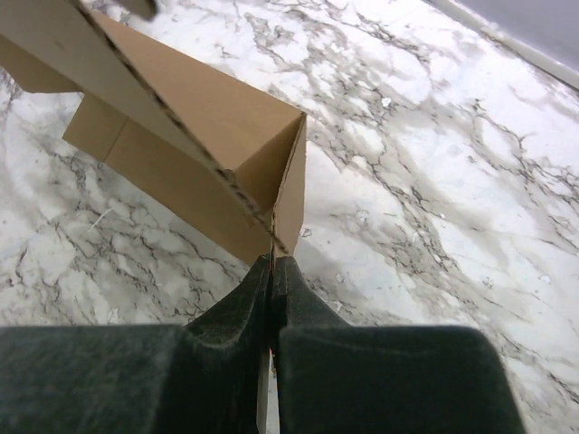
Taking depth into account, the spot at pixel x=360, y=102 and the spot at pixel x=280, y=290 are 10.4 inches apart.
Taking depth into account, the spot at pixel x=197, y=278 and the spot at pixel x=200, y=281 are 0.1 inches apart.
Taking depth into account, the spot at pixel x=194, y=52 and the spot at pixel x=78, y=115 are 5.2 inches apart.
